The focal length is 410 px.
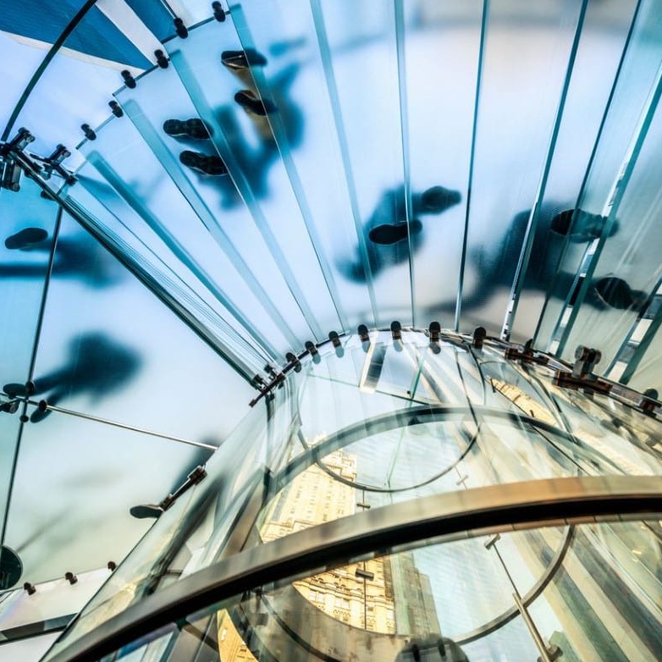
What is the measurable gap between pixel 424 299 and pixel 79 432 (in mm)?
5114

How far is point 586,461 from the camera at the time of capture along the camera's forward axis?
223 centimetres

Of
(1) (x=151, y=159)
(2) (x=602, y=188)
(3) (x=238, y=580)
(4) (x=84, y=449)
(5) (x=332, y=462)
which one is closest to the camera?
(3) (x=238, y=580)

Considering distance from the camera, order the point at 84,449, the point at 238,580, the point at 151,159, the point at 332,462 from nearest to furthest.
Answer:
the point at 238,580, the point at 332,462, the point at 151,159, the point at 84,449

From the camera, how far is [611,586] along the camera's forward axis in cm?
156

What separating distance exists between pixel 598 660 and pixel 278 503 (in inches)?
58.7

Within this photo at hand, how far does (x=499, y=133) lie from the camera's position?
12.0ft

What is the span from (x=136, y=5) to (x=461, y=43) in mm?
2566

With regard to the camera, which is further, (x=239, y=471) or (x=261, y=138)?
(x=261, y=138)

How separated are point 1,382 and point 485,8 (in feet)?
19.1

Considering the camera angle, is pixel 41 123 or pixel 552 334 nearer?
pixel 41 123

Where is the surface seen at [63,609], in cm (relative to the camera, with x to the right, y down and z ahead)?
(-391, 407, 604)

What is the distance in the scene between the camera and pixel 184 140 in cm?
392

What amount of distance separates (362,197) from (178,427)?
203 inches

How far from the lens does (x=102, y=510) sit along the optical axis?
6.45 metres

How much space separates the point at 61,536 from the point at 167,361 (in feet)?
9.72

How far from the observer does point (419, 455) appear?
2625mm

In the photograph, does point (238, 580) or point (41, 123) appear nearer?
point (238, 580)

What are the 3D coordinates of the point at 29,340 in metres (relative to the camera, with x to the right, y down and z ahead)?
(-3.56, 0.11, 4.86)

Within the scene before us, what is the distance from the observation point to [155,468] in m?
6.69

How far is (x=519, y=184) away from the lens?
3.93 metres

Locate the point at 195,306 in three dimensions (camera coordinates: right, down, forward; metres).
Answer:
(-1.81, -0.32, 5.54)

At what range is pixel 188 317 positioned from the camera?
5.73m
